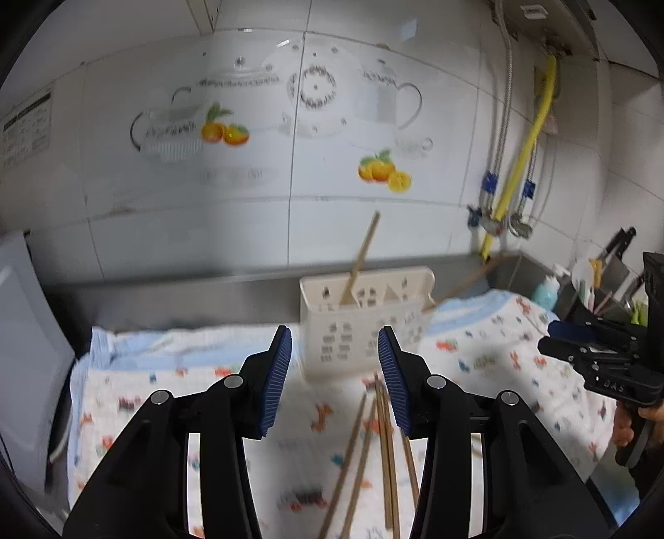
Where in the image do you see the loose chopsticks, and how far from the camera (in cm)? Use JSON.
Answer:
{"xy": [384, 448], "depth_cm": 25.2}

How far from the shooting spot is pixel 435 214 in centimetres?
45.0

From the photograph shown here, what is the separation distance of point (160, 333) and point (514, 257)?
0.827 metres

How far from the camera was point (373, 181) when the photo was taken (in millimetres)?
380

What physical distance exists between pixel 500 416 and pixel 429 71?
45.7 cm

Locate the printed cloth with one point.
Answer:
(166, 386)

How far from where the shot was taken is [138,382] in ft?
0.892

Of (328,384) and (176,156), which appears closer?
(176,156)

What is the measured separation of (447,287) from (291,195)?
1.274 ft

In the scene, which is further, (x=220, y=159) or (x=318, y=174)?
(x=318, y=174)

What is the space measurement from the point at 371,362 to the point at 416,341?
79mm

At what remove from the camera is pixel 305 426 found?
0.278 m

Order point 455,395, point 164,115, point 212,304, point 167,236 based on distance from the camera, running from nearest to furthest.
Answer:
point 455,395 → point 164,115 → point 167,236 → point 212,304

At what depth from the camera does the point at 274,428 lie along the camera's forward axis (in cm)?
27.0

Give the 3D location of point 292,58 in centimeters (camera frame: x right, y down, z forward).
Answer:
(-5.5, -27.7, 24.9)

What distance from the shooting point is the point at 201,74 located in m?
0.221

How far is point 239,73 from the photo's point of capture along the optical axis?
0.239 m

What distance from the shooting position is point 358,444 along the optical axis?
26.0 centimetres

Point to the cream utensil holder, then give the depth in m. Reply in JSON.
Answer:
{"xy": [361, 332], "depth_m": 0.306}

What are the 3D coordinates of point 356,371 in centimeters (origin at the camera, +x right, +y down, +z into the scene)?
(3.2, 15.0, 35.0)
